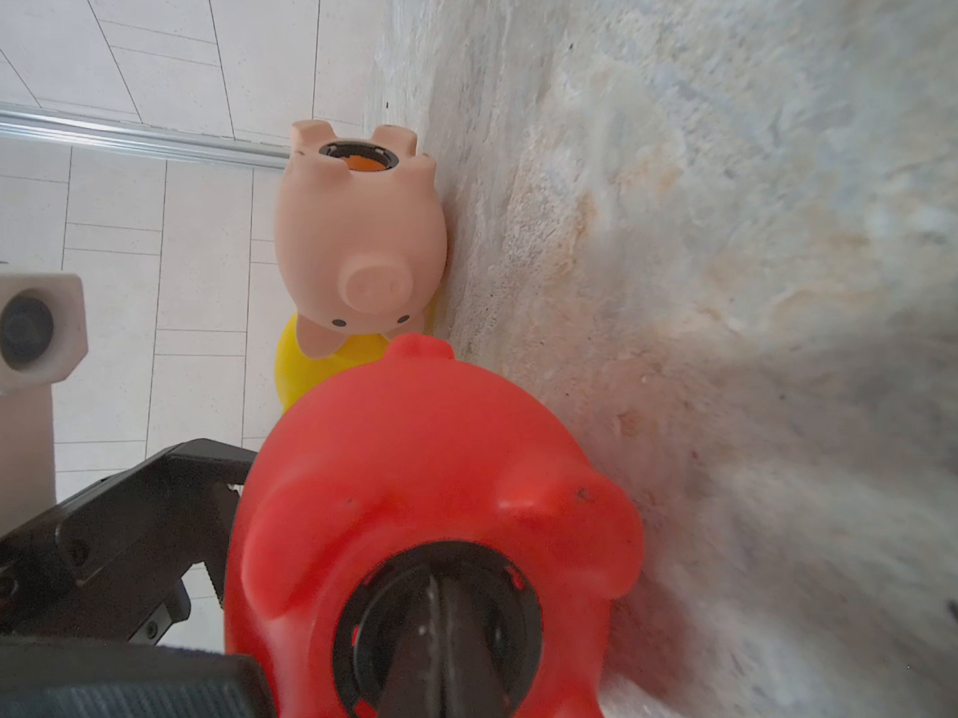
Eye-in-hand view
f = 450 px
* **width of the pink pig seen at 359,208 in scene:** 3.6 inches
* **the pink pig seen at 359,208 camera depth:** 9.1 inches
